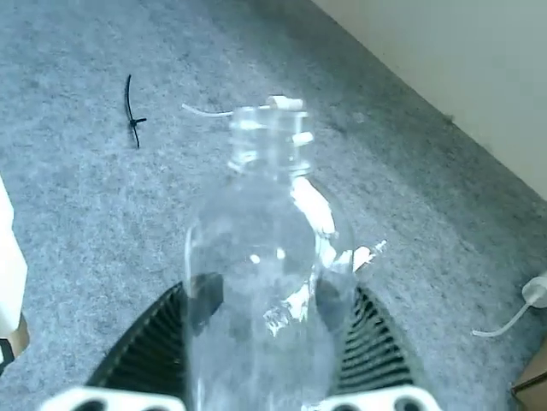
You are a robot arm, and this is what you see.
farther item, point <81, 240> vs point <500, 330> = point <500, 330>
point <111, 80> vs point <15, 123> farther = point <111, 80>
sensor-to-point <523, 312> distance (metres) = 0.325
point <55, 253> observed depth (metres) = 0.248
